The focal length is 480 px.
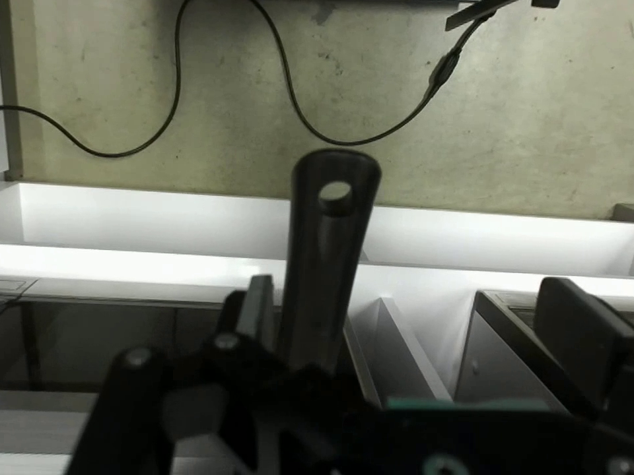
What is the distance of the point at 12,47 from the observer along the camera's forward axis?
3.392 ft

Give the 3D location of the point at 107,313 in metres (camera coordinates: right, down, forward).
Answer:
(-0.262, 0.095, 0.600)

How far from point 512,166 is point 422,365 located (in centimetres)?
80.4

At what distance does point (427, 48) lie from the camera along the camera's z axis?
1.10m

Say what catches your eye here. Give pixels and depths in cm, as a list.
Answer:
- floor [581, 125]: 117.3 cm

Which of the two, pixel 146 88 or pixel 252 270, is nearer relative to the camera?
pixel 252 270

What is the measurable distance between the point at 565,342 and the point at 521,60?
1137 millimetres

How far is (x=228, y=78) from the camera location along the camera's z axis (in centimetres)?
108.9

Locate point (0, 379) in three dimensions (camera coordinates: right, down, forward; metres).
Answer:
(-0.300, 0.135, 0.454)

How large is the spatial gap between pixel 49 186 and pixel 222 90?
431 mm

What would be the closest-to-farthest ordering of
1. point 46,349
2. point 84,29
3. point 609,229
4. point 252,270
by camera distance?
point 46,349
point 252,270
point 84,29
point 609,229

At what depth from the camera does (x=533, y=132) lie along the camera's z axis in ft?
3.84

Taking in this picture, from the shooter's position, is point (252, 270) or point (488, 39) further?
point (488, 39)

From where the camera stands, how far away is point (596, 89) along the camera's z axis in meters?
1.15

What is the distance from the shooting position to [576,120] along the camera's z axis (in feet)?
3.83

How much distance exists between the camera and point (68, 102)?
1.08m

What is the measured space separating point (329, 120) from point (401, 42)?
0.23 m

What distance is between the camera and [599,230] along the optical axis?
1140 mm
